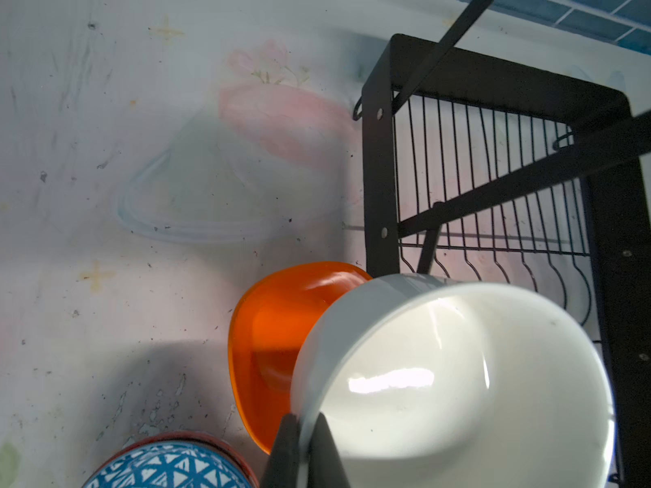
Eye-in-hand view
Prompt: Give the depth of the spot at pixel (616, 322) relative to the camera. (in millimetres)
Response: 295 mm

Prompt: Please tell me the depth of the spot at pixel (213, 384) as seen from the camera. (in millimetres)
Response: 213 mm

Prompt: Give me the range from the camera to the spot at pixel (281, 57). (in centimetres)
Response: 28.8 cm

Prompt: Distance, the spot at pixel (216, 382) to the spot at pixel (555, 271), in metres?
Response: 0.383 m

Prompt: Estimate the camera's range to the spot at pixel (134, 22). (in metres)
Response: 0.248 m

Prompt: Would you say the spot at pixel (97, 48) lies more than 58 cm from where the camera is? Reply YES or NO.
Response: NO

